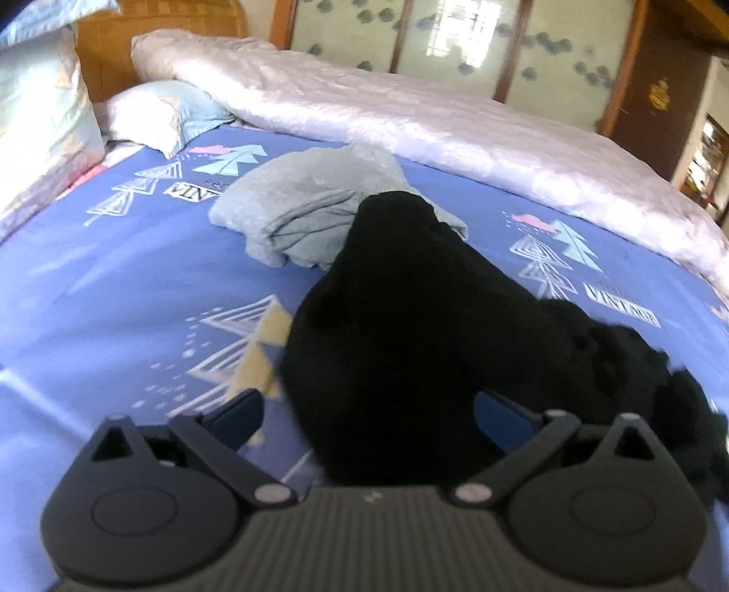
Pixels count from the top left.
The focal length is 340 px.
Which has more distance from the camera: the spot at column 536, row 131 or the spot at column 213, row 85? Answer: spot at column 536, row 131
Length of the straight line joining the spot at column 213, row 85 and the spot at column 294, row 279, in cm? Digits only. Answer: 63.2
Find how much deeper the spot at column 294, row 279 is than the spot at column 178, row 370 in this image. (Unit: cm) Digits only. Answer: 9.4
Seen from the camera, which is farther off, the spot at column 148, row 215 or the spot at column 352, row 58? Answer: spot at column 352, row 58
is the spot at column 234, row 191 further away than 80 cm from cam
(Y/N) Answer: N
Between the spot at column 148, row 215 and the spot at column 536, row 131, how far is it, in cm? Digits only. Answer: 98.1
